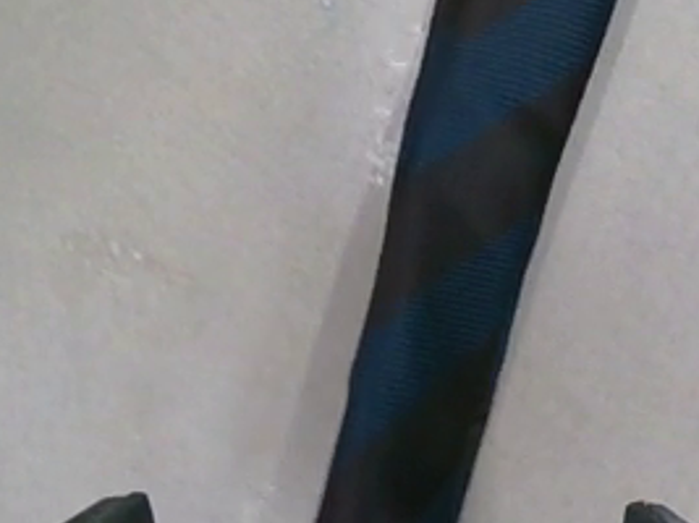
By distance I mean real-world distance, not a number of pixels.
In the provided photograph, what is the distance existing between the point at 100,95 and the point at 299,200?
5.1 centimetres

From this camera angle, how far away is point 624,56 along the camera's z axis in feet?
0.852

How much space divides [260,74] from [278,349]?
0.207 ft

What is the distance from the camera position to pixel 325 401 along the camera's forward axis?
266mm

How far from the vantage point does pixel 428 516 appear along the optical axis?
0.263 m

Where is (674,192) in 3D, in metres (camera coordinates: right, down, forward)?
(0.076, -0.016, 0.260)

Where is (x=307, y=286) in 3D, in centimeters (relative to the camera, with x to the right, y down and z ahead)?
(-0.9, 0.6, 26.5)

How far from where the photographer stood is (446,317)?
262mm

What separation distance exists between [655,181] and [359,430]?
3.54 inches

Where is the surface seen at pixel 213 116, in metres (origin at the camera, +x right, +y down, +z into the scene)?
(-0.030, -0.033, 0.265)

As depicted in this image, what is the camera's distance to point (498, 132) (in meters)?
0.260

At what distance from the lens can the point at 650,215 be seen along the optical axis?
26.0 centimetres

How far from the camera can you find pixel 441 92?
0.855 feet

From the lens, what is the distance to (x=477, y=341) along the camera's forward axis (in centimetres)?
26.2

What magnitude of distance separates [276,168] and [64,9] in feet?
0.196

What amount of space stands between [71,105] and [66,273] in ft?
0.126

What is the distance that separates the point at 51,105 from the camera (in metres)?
0.267

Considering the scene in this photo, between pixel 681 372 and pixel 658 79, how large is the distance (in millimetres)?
69
